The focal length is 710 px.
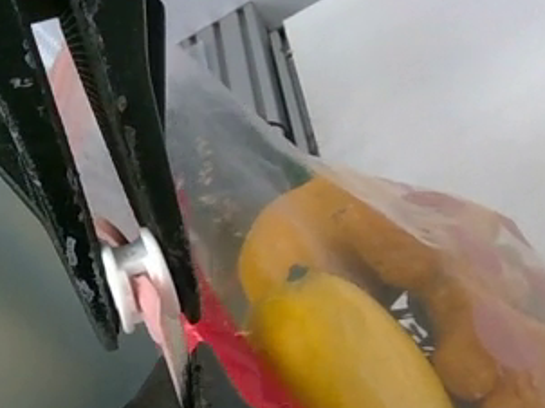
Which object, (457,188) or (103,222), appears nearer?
(103,222)

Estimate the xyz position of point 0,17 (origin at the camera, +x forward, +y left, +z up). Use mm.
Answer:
(121, 47, 32)

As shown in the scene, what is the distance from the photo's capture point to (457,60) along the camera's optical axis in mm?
557

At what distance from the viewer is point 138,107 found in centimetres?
13.2

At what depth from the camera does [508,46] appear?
542mm

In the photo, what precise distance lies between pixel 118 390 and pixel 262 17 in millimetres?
401

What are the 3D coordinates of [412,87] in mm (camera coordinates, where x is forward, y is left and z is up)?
(563, -104, 87)

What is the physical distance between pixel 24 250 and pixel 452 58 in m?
0.423

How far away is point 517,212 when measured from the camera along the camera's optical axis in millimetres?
458

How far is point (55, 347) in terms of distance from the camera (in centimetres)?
57.6

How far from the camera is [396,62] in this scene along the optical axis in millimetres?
588

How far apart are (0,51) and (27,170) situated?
23 millimetres

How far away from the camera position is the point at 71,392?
541 millimetres

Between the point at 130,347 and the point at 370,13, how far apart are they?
350mm

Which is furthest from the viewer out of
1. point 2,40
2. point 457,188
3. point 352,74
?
point 352,74

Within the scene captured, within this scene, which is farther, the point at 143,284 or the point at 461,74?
the point at 461,74

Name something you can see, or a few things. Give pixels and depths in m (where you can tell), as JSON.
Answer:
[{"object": "slider", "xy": [125, 278], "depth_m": 0.139}, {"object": "yellow pepper", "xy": [356, 370]}]

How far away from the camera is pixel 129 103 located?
131 millimetres
